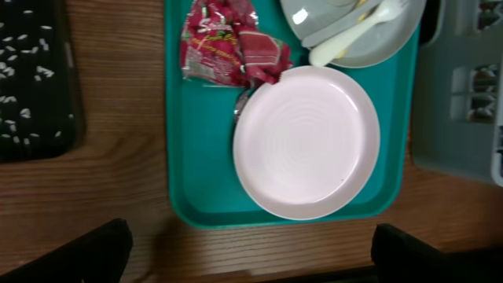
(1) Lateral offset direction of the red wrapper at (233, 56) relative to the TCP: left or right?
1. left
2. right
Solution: 1.
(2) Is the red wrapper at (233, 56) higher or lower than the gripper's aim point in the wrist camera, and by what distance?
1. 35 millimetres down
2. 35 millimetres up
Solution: 2.
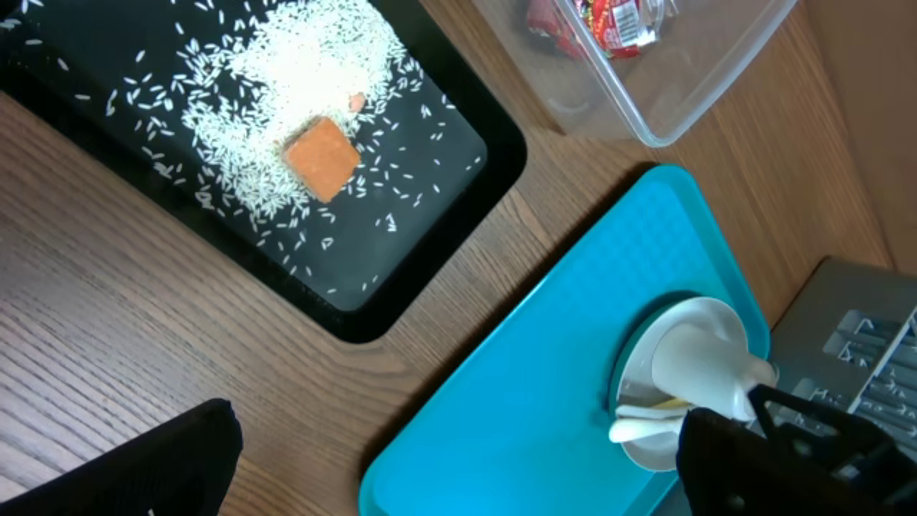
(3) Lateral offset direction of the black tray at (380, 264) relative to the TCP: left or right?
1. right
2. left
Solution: 2.
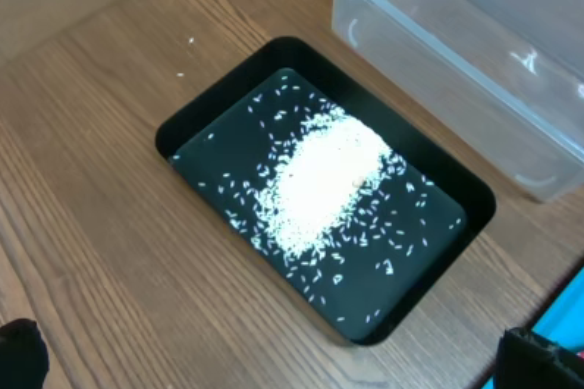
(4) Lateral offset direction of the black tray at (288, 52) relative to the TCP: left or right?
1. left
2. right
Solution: 2.
